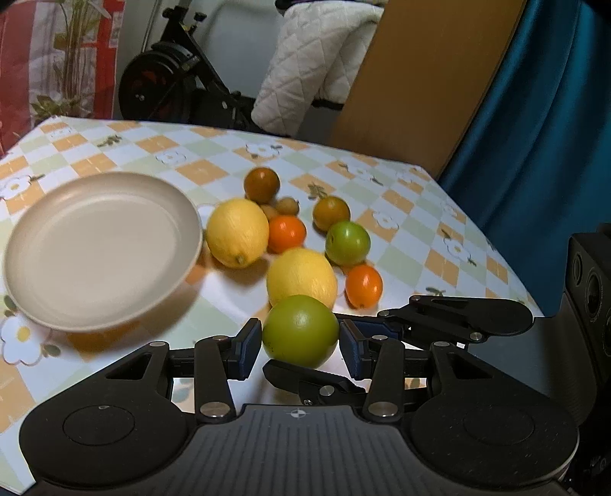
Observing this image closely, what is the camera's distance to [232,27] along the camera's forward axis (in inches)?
39.40

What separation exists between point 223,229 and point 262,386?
12.5 cm

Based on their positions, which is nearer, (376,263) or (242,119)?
(376,263)

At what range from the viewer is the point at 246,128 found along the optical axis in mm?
1014

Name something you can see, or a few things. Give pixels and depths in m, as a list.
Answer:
- plate (61,313): 0.159 m
- round green fruit (301,330): 0.146 m
- lemon (302,277): 0.211 m

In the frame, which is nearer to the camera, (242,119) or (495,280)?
(495,280)

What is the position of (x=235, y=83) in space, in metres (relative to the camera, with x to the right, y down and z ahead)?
(-0.309, -0.866, 1.188)

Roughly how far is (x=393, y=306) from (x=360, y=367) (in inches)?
7.64

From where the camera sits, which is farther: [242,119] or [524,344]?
[242,119]

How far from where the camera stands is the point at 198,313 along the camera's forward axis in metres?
0.21

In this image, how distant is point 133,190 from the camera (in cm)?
26.5

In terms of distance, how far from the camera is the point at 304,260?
0.718 feet

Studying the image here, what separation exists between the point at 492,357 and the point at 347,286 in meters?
0.16

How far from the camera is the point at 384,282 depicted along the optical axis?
30.5cm

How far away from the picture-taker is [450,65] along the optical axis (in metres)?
0.50

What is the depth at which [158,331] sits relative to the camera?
190mm

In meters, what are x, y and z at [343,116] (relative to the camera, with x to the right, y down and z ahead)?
(0.116, -0.370, 0.671)

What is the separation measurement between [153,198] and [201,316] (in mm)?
144
